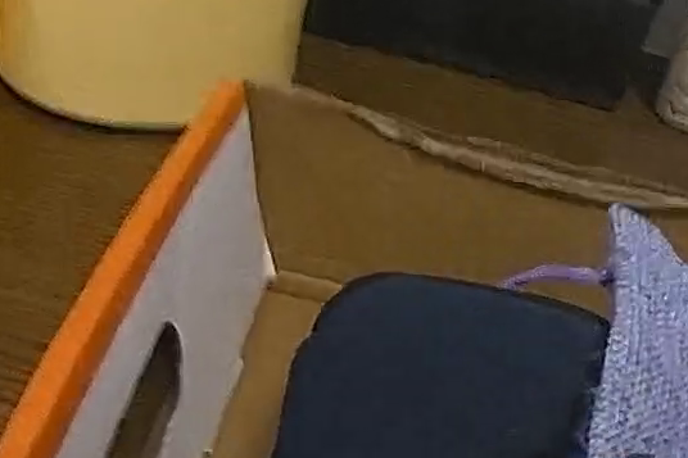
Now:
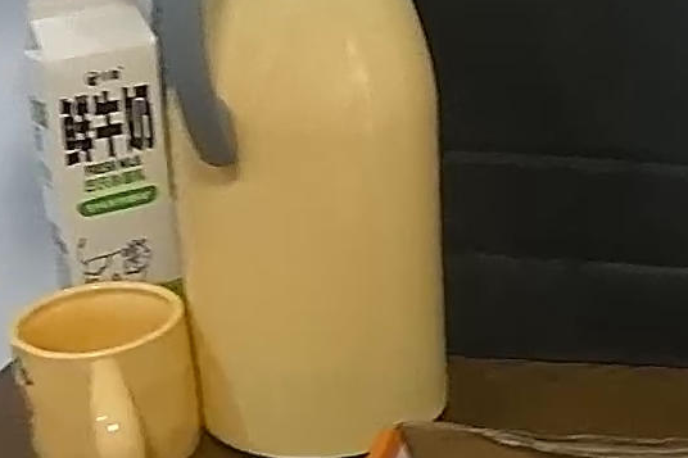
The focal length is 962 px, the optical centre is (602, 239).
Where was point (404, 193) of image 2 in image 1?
out of view
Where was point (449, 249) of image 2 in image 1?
out of view
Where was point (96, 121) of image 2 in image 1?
out of view
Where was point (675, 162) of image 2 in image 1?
out of view
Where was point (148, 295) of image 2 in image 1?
out of view
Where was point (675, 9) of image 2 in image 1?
out of view
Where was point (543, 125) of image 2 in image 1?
out of view
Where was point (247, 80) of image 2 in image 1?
out of view
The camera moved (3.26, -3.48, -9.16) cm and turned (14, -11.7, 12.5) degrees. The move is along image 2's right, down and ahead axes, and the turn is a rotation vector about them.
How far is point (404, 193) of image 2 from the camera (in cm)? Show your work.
Same point in image 1: out of view, so can't triangulate
Estimated depth ≈ 45.5 cm
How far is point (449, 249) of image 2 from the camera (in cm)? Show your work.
Same point in image 1: out of view, so can't triangulate
Estimated depth ≈ 57.4 cm
